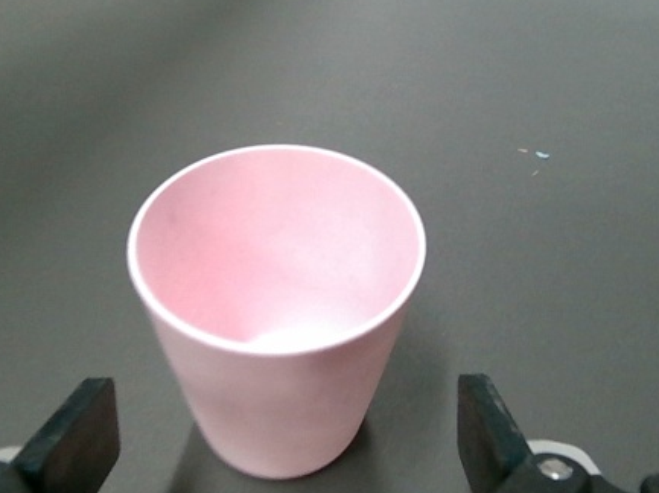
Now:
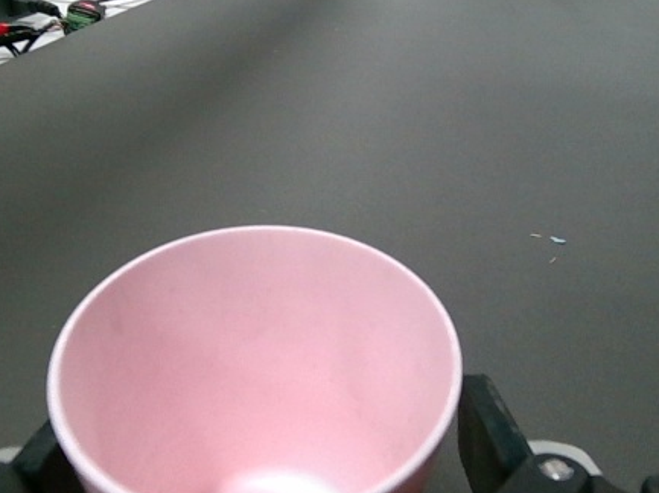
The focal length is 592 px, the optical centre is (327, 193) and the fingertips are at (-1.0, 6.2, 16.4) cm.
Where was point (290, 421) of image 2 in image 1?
[302, 298]
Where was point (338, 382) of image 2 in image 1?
[340, 269]
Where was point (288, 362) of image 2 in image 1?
[301, 252]
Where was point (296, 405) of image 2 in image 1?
[307, 286]
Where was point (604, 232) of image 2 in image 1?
[586, 148]
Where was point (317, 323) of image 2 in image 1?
[325, 222]
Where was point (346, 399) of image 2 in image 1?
[346, 282]
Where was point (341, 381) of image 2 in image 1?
[343, 267]
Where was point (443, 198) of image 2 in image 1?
[442, 114]
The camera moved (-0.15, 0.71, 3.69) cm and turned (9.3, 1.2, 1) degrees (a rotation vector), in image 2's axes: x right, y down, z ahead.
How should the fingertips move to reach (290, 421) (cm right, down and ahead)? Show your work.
Match in image 1: (302, 298)
Lens distortion: small, but the parallax is too slight for a reliable depth
Depth ≈ 16.0 cm
Right of the camera = (x - centre x) · depth / focal length = (290 - 327) · 16.0 / 592 = -1.0 cm
Down from the camera = (y - centre y) · depth / focal length = (421 - 193) · 16.0 / 592 = 6.2 cm
From the fingertips = (right, down, depth) - fingertips = (-1.0, 6.2, 16.0) - (-1.0, 6.2, 16.4) = (0.0, 0.0, -0.4) cm
Would closing now pinch that exact spot? yes
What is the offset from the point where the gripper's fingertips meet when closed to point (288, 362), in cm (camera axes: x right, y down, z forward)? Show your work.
Match in image 1: (301, 252)
Lens distortion: small, but the parallax is too slight for a reliable depth
Depth ≈ 15.3 cm
Right of the camera = (x - centre x) · depth / focal length = (288 - 327) · 15.3 / 592 = -1.0 cm
Down from the camera = (y - centre y) · depth / focal length = (362 - 193) · 15.3 / 592 = 4.4 cm
From the fingertips = (right, down, depth) - fingertips = (-1.0, 4.4, 15.3) - (-1.0, 6.2, 16.4) = (0.0, -1.8, -1.1) cm
Would closing now pinch that exact spot? no
